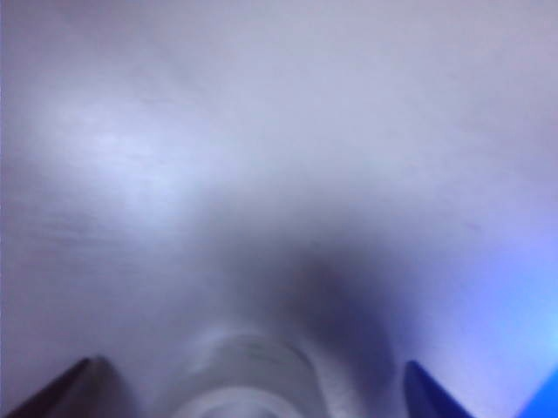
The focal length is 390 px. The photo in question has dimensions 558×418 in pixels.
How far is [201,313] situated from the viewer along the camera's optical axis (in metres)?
0.099

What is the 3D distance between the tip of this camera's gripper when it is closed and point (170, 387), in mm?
20

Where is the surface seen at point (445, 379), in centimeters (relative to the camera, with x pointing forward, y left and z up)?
(10.4, -4.1, -4.4)

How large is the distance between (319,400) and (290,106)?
0.073 m

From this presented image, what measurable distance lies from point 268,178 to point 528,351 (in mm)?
82

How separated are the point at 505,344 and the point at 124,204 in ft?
0.341

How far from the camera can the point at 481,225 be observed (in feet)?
0.337

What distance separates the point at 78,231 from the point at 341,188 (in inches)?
2.56

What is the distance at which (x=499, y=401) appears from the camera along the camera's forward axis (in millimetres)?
105

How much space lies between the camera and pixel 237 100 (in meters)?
0.098

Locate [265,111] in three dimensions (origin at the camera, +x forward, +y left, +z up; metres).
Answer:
(0.098, 0.005, 0.024)

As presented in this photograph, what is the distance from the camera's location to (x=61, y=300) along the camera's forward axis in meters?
0.097

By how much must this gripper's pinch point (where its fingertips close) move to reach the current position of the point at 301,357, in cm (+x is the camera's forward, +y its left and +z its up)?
(0.6, -1.3, 0.0)

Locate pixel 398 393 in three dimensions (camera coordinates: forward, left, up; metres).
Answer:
(0.103, -0.029, -0.047)

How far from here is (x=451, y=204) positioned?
4.02 inches

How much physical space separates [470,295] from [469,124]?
44 mm

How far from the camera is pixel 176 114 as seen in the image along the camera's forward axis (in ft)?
0.318

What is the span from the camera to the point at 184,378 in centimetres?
9.5

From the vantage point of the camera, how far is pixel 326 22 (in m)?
0.099

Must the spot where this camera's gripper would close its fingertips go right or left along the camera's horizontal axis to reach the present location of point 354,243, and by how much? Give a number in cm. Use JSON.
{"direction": "right", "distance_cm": 2.7}

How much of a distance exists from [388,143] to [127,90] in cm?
6.5
